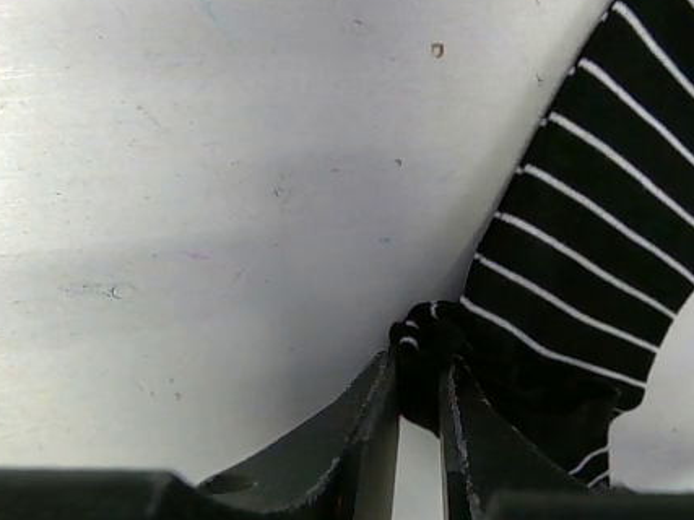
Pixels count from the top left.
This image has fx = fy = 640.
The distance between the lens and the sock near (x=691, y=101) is 150mm.
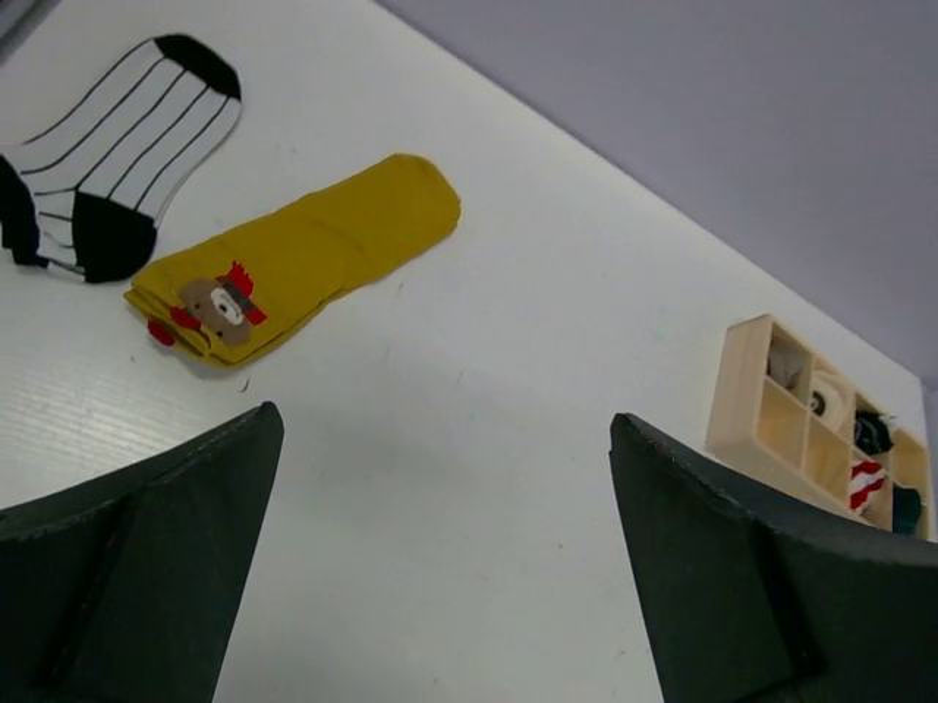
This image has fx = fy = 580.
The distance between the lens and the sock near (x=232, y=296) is 390mm.
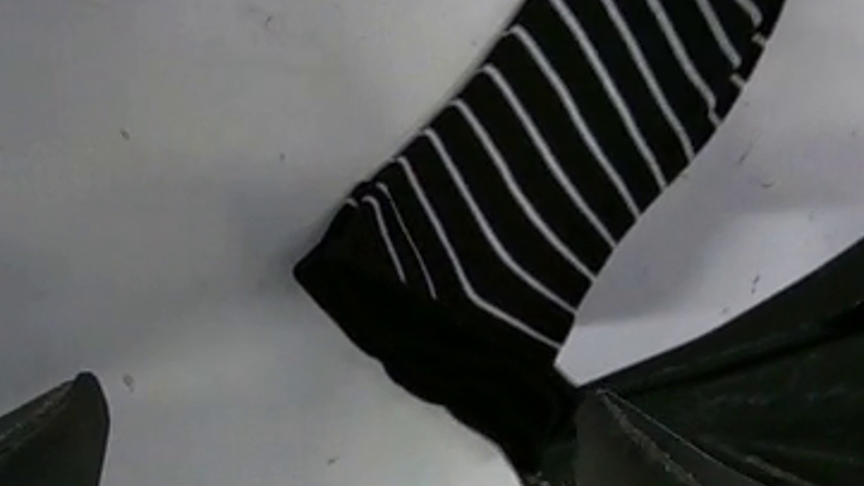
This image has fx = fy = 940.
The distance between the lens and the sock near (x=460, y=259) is 228mm.
